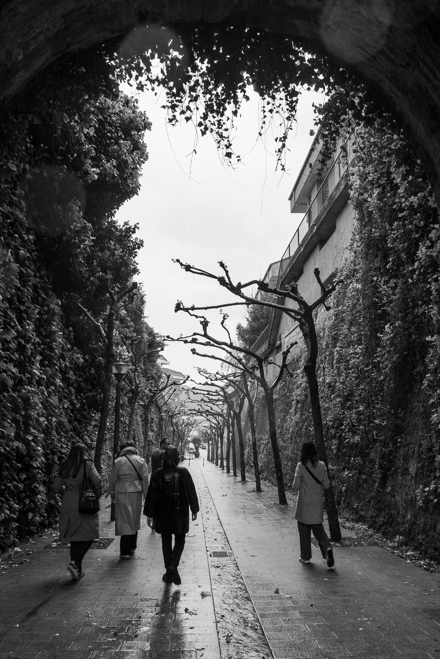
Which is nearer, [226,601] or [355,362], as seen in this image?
[226,601]

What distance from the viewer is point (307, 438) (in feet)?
60.8

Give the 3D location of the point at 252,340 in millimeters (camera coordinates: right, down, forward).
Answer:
(2574, 903, 43281)

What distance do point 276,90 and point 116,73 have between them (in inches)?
66.2

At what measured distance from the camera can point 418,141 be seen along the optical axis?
452cm

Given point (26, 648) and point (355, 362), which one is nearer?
point (26, 648)

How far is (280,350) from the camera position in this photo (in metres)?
30.5

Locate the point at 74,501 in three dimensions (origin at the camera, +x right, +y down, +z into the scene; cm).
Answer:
(-186, 220, 704)

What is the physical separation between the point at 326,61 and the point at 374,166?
587 centimetres

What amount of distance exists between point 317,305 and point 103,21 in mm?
6404

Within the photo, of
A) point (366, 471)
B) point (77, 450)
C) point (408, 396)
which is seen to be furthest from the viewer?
point (366, 471)

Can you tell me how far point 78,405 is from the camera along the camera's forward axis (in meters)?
13.8

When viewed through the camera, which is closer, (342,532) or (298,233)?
(342,532)

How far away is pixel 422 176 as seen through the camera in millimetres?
5609

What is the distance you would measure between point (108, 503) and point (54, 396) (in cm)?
671

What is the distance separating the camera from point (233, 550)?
8.87 meters

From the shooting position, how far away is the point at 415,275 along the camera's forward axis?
873cm

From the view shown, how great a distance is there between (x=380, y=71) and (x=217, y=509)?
12.5 m

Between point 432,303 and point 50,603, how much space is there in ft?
19.3

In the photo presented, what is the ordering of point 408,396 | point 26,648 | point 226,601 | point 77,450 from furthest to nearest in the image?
point 408,396 → point 77,450 → point 226,601 → point 26,648

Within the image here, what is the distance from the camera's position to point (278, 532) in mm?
10641

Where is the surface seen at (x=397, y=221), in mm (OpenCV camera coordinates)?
(3154, -1926, 9805)

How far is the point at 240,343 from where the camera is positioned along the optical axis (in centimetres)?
4569
